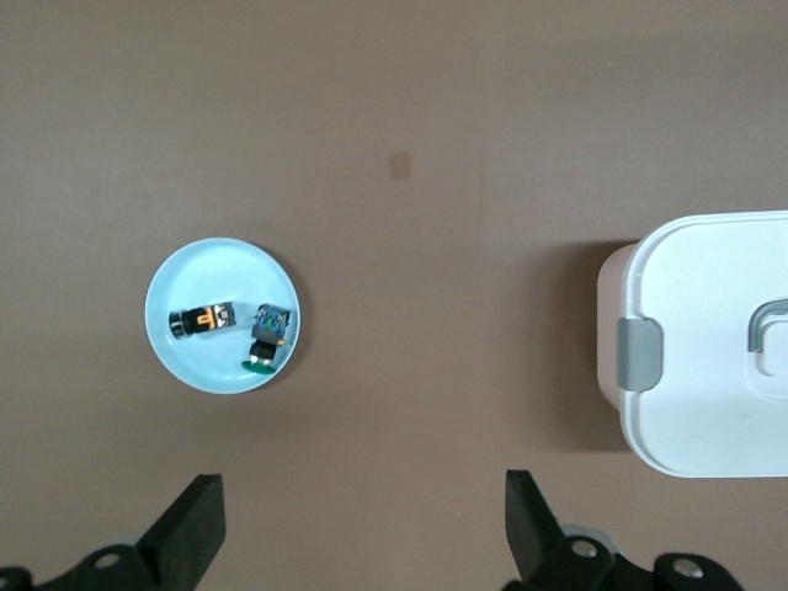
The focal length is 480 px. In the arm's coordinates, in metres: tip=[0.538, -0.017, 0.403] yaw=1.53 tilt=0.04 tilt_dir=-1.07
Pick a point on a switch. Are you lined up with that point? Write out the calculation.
Switch: pixel (203, 319)
Spot straight below the gripper: (400, 315)
Offset right in the image ≈ -0.229 m
Offset up in the image ≈ 0.003 m
Image right, in the arm's axes = (cos(yaw), sin(yaw)) = (cos(1.53), sin(1.53)) = (0.041, 0.999)
Image up, in the arm's axes = (-sin(yaw), cos(yaw)) = (-0.999, 0.041)
Move = offset right · image right + offset up · image up = -0.229 · (0.041, 0.999) + 0.003 · (-0.999, 0.041) = (-0.012, -0.229) m
Target = tip + move = (0.538, -0.017) + (-0.012, -0.229) = (0.526, -0.246) m
Distance to move = √((-0.012)² + (-0.229)²) = 0.229 m
Lined up (within 0.02 m)? 0.229 ≥ 0.02, so no
